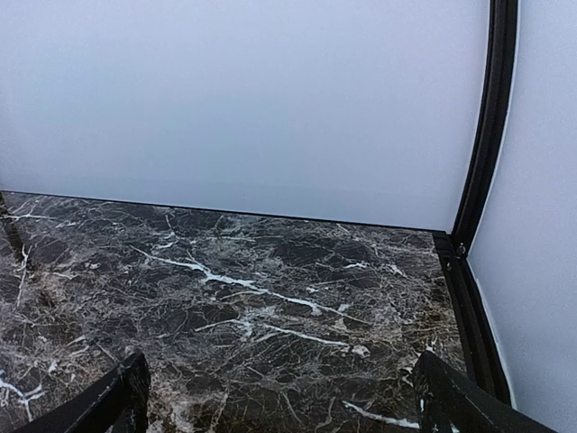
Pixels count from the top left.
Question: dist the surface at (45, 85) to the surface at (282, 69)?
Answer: Best guess: 0.50 m.

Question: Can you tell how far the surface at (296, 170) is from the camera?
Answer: The depth is 0.46 m.

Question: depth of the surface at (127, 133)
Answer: 0.48 m, roughly.

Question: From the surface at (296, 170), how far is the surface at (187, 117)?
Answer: Close to 0.19 m.

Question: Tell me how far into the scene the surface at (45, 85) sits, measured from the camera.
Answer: Depth: 0.47 m.

